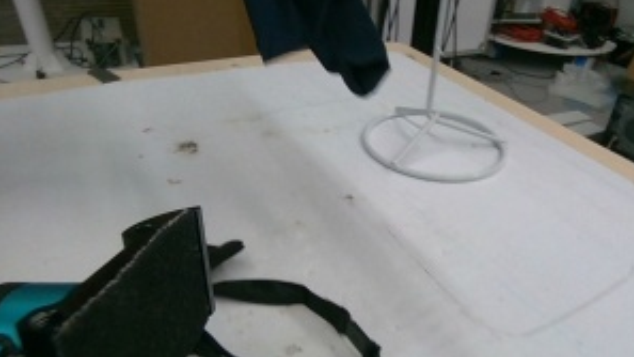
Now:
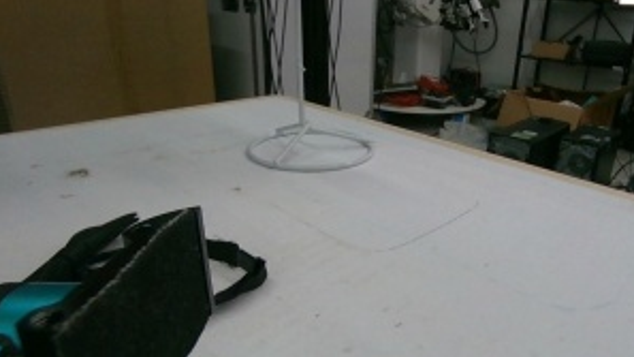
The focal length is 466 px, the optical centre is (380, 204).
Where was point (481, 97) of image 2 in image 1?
[612, 39]
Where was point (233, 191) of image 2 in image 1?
[345, 201]
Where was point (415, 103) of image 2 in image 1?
[534, 39]
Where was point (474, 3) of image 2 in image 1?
out of view
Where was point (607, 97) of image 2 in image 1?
out of view
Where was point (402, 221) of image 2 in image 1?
[539, 285]
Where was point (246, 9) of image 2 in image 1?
out of view
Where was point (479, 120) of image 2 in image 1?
[604, 66]
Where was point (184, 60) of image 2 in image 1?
out of view
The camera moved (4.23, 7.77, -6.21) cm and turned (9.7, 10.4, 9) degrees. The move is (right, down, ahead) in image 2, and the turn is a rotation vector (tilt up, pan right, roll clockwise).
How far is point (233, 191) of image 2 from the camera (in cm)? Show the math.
Match in image 1: (345, 201)
Lens distortion: small
Corrected for the turn = (345, 201) rotated by (-9.7, -10.4, -9) degrees = (263, 294)
Disparity in y = 294 - 191 = 103 px
Pixels from centre = 294 - 204 = 90 px
Depth = (focal length * move down - pixels from centre * move ahead) / disparity = (466 * 7.77 - 90 * (-6.21)) / 103 = (3620.82 - (-558.9)) / 103 = 4179.72 / 103 = 40.6 cm
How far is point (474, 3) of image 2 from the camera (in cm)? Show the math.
Match in image 1: out of view, so can't triangulate
Depth by eye ≈ 289.6 cm
